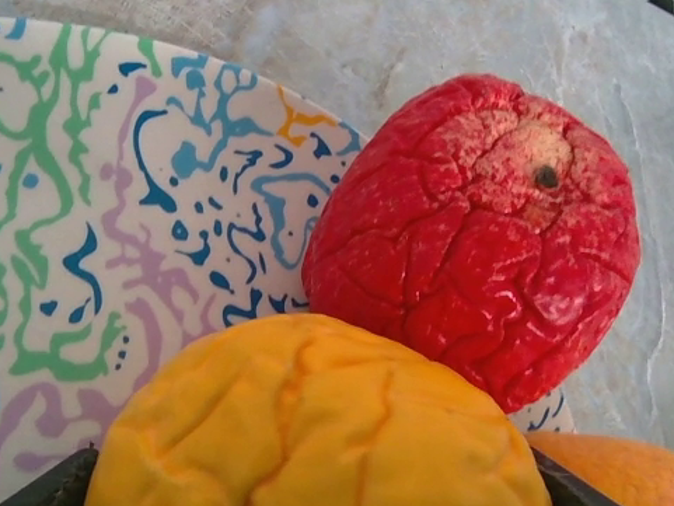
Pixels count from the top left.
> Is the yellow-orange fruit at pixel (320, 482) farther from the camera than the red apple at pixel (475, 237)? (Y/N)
N
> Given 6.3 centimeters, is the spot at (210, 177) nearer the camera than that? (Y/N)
N
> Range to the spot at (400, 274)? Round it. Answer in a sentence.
From the lens, the spot at (400, 274) is about 0.09 meters away.
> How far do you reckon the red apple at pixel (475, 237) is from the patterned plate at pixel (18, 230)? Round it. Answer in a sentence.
The vector from the red apple at pixel (475, 237) to the patterned plate at pixel (18, 230) has a length of 0.08 meters.
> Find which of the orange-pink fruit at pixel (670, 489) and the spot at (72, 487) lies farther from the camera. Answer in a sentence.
Of the orange-pink fruit at pixel (670, 489) and the spot at (72, 487), the more remote from the camera is the orange-pink fruit at pixel (670, 489).
